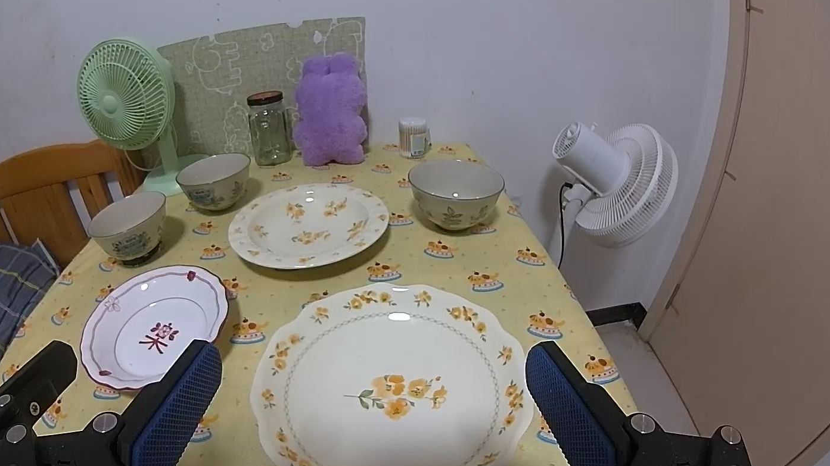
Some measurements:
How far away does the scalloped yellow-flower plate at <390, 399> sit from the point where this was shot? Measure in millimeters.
273

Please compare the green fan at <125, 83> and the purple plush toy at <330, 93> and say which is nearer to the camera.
green fan

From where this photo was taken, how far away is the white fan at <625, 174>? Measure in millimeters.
607

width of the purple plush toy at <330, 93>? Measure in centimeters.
12.1

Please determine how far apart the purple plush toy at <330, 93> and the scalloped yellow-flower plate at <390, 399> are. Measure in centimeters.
54.3

